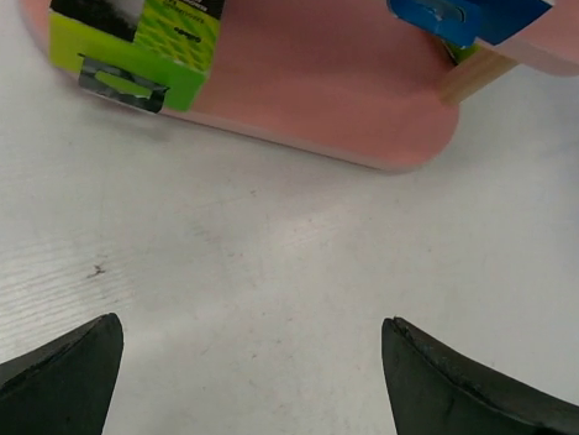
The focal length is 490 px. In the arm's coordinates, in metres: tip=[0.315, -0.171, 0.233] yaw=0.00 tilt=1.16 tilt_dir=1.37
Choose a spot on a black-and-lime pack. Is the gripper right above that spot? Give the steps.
Black-and-lime pack: pixel (133, 29)
Going straight down, the gripper lands at: (138, 355)
Offset right in the image ~ -0.031 m
Offset up in the image ~ 0.186 m
Image right, in the arm's axes = (cos(yaw), sin(yaw)) = (cos(0.00), sin(0.00)) = (1.000, 0.000)
Image up, in the arm's axes = (-sin(yaw), cos(yaw)) = (0.000, 1.000)
Move = offset right * image right + offset up * image up = -0.031 * (1.000, 0.000) + 0.186 * (0.000, 1.000) = (-0.031, 0.186) m
Goal = tip + move = (0.315, -0.171) + (-0.031, 0.186) = (0.284, 0.015) m
Length of the move = sqrt((-0.031)**2 + 0.186**2) = 0.189 m
Lined up (within 0.02 m)? 0.189 >= 0.02, so no
